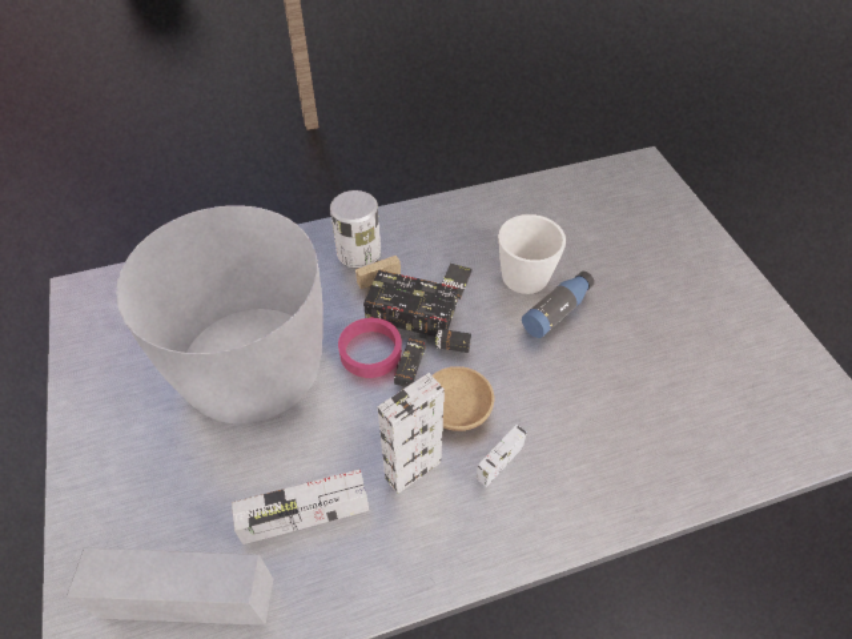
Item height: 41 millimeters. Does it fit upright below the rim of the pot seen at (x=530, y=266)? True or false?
true
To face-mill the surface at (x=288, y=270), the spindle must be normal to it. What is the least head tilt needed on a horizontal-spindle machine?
6°
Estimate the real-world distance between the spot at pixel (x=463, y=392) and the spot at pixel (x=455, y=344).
77 millimeters
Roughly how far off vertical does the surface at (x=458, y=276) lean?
89°
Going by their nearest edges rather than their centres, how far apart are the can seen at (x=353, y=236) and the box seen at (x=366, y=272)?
22 millimeters
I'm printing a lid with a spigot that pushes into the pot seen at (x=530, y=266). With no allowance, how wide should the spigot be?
94 millimeters
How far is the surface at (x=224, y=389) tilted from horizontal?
85°
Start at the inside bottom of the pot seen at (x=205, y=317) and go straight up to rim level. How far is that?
198 millimeters
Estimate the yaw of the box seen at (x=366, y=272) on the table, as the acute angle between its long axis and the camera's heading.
63°
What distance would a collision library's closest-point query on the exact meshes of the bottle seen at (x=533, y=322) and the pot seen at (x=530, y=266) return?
19 millimeters
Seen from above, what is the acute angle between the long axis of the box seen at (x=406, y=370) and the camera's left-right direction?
73°
